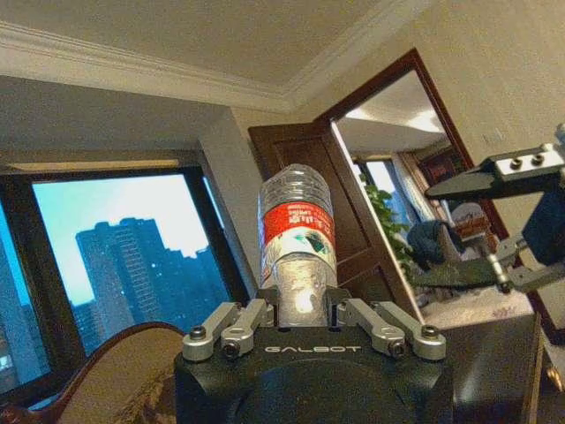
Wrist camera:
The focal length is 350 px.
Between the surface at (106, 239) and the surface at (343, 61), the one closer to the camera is the surface at (106, 239).
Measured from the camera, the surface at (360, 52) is 2.34 m away.
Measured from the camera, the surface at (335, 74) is 2.48 m away.
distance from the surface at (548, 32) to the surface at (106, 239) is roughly 2.71 m
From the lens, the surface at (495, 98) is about 1.97 m away.
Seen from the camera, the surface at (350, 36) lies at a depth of 2.33 m.
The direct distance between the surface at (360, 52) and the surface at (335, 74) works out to 0.22 m.
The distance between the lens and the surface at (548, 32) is 1.80 m.
